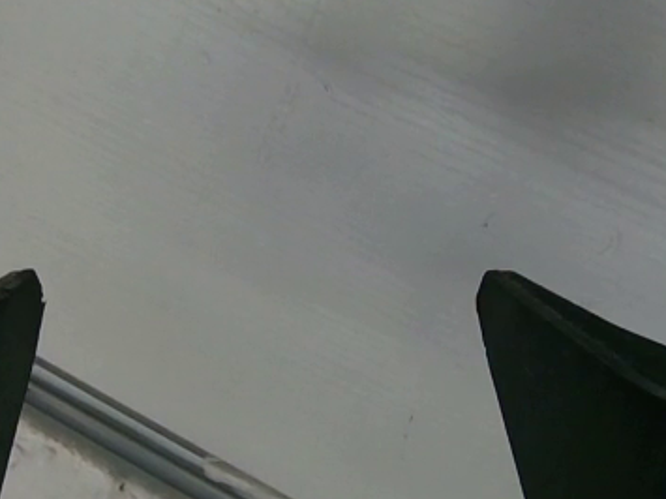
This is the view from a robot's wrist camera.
Could you tell me how far apart pixel <162, 21> and pixel <256, 475> really are, in centimeters?

Estimated: 19.3 centimeters.

distance camera pixel <256, 475>
Use centimeters.

The camera is 32.0 centimeters from pixel <256, 475>.

whether pixel <252, 276> is farther from the viewer than pixel <162, 21>

Yes.

